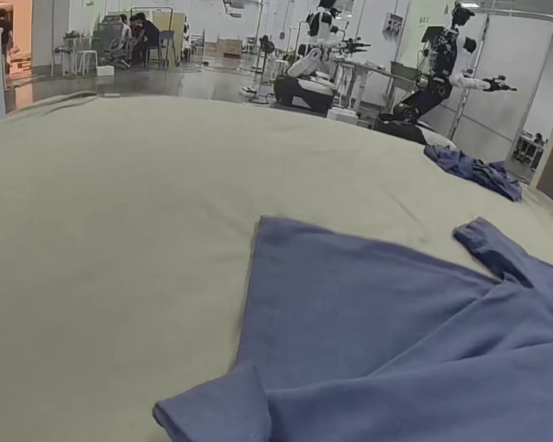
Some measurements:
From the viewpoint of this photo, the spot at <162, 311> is 214 millimetres away.
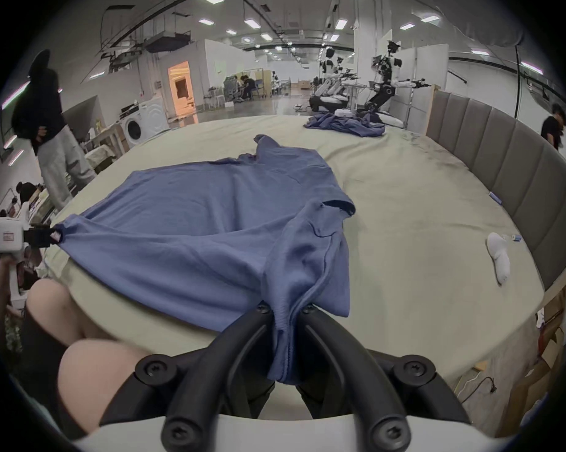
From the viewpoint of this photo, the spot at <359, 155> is 452 millimetres away.
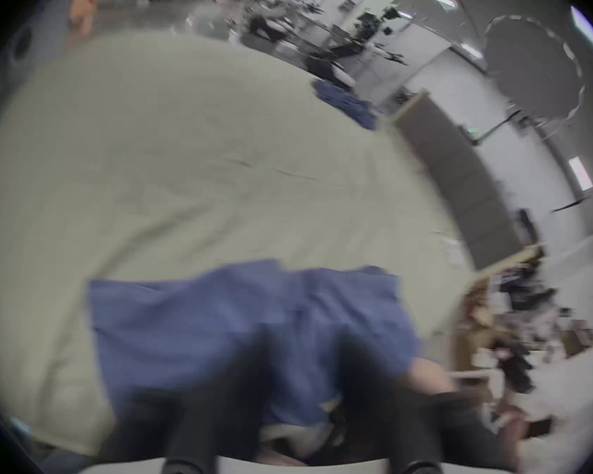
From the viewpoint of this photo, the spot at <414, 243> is 490 millimetres away.
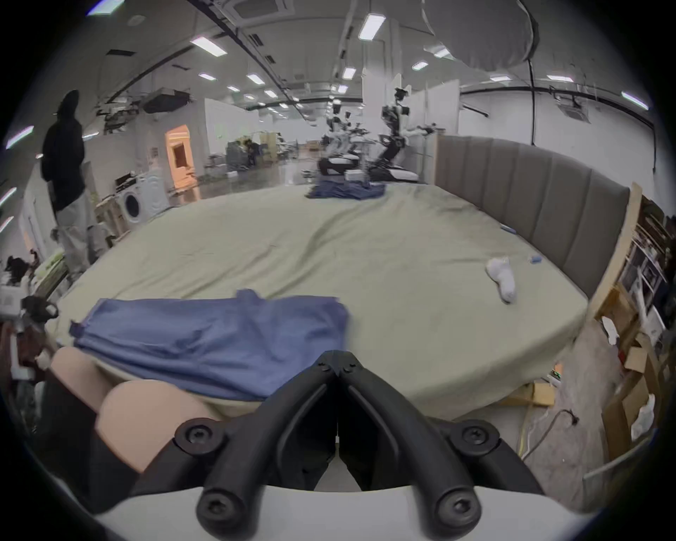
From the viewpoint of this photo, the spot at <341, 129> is 3392 millimetres away.
